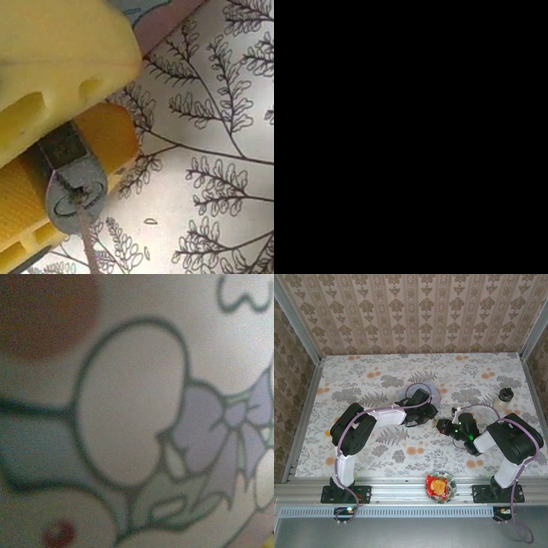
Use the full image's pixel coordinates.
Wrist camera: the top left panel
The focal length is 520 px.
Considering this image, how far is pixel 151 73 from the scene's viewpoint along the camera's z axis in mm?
148

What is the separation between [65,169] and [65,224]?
0.020 metres

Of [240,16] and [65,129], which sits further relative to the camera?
[240,16]

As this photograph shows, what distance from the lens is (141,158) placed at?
143 millimetres

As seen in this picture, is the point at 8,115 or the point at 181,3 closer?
the point at 8,115

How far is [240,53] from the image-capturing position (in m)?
0.124

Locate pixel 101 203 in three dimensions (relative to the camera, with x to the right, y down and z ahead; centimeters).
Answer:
(-0.8, 1.4, 10.9)

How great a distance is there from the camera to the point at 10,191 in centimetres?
11.0

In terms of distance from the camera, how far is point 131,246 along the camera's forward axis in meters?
0.139

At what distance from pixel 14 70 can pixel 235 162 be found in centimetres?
6.4

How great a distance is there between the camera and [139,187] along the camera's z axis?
0.463ft

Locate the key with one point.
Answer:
[94,272]

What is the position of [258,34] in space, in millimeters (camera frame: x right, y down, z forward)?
(28, -24, 121)

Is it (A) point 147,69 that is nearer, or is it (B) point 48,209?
(B) point 48,209

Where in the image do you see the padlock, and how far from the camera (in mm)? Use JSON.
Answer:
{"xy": [74, 189], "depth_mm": 100}

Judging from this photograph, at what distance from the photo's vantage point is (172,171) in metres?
0.133

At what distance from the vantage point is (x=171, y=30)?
5.53 inches

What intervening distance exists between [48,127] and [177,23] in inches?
2.51

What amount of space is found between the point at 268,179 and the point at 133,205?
0.143 feet
